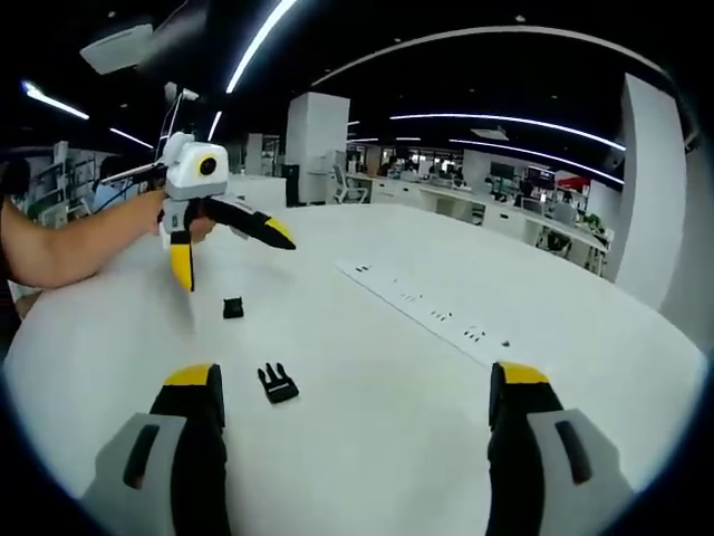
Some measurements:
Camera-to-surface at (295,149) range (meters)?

About 4.40 m.

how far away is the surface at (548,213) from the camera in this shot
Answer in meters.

2.85 m, roughly.

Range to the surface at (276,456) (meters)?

The surface at (276,456) sits about 0.09 m away.

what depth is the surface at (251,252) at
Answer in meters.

I'd estimate 0.35 m.

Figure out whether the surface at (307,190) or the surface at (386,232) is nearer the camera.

The surface at (386,232), I think.

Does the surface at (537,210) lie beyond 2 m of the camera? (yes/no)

Yes.

